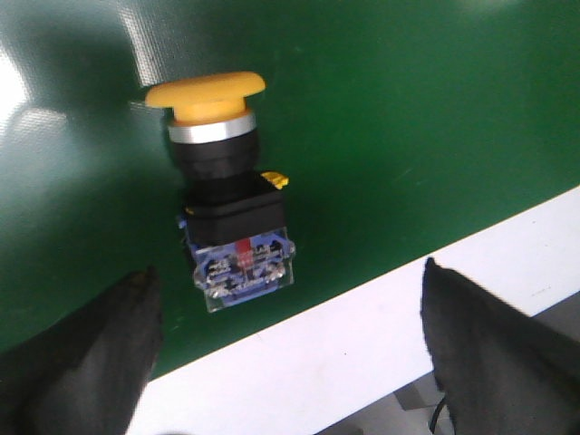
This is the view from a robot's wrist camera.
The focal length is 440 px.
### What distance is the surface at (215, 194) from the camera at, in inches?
6.1

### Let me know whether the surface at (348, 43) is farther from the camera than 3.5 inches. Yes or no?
Yes

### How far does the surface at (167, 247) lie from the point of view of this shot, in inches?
6.8

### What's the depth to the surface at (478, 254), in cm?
31.6

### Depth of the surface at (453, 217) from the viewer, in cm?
21.0

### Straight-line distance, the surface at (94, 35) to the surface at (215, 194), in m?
0.065

